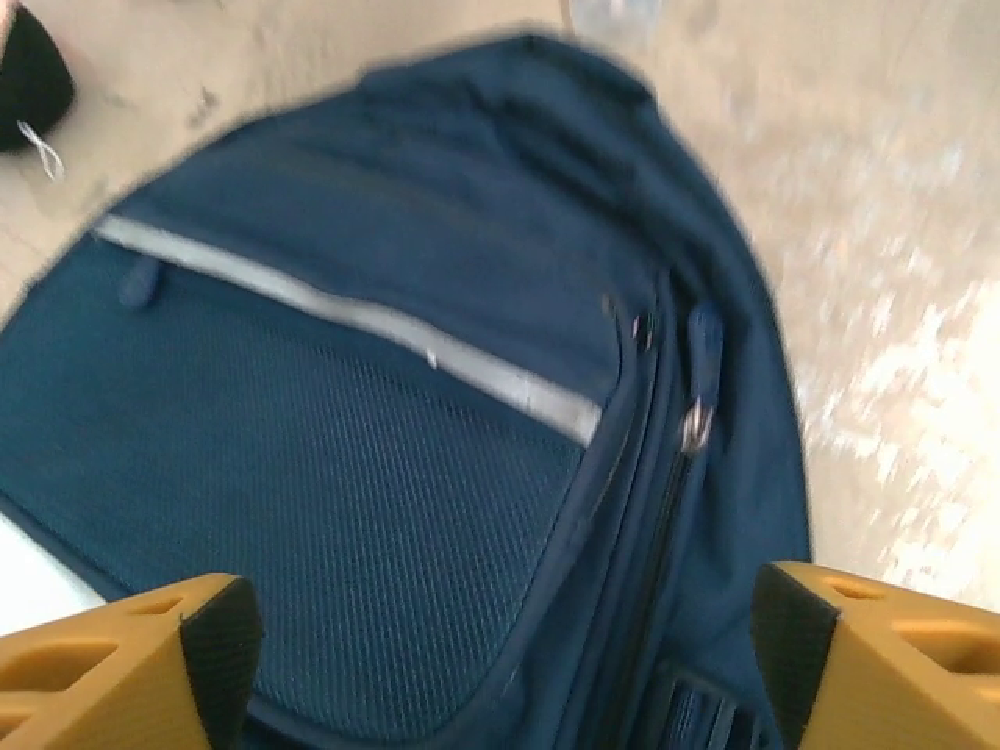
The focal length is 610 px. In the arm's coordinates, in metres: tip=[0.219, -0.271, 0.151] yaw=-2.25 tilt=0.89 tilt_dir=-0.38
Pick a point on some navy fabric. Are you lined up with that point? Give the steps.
Navy fabric: pixel (355, 522)
Where the gripper would land if lowered vertically: (643, 610)
Error right in the image ≈ -0.071 m
Error up in the image ≈ 0.024 m
Image right, in the arm's axes = (cos(yaw), sin(yaw)) = (cos(-2.25), sin(-2.25)) = (-0.628, -0.778)
Image up, in the arm's axes = (-sin(yaw), cos(yaw)) = (0.778, -0.628)
Move = error right · image right + error up · image up = -0.071 · (-0.628, -0.778) + 0.024 · (0.778, -0.628) = (0.063, 0.040) m
New position = tip + move = (0.219, -0.271) + (0.063, 0.040) = (0.282, -0.231) m
Distance to move = √(0.063² + 0.040²) = 0.075 m
Lined up (within 0.02 m)? 0.075 ≥ 0.02, so no
